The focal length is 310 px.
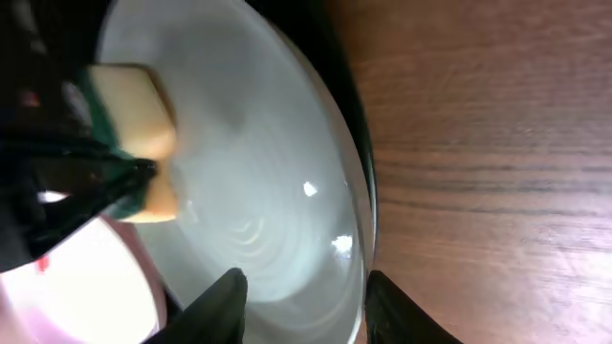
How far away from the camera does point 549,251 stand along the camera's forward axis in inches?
5.19

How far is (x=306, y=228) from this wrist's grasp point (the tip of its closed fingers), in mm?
70

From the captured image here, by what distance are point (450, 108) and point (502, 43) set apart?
0.028 m

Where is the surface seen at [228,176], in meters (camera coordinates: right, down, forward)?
(-0.044, 0.003, 0.182)

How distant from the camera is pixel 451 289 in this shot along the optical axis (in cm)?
15.7

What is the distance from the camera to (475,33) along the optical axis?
0.376 feet

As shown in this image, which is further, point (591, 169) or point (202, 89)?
point (202, 89)

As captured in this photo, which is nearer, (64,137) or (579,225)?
(579,225)

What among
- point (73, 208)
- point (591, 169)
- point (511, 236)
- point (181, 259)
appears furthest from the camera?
point (181, 259)

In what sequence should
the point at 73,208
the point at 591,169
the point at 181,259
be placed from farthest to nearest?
the point at 181,259 → the point at 73,208 → the point at 591,169

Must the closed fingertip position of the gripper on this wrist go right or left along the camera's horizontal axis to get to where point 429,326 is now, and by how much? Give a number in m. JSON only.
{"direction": "right", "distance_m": 0.025}

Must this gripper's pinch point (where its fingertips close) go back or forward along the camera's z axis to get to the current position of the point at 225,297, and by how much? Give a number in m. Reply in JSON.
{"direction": "back", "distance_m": 0.021}

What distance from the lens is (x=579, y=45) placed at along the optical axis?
104 mm

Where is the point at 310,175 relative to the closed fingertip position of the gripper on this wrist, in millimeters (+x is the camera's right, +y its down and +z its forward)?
(4, -33, 58)

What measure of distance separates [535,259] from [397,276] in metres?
0.063

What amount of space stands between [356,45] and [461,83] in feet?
0.150

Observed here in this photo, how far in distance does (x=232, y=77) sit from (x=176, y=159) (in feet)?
0.235

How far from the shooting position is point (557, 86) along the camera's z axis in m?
0.111

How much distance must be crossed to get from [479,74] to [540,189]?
5.4 cm

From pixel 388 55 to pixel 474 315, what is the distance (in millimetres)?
136

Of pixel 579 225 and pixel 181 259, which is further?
pixel 181 259

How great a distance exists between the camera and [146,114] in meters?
0.172

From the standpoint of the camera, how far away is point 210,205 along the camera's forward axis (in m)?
0.197

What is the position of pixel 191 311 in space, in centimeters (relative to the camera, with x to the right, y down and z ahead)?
(-2.4, 3.0, 6.6)

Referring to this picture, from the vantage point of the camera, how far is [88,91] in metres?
0.158

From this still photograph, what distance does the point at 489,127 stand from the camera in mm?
124

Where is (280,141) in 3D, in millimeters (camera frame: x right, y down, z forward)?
(-11, -14, 155)
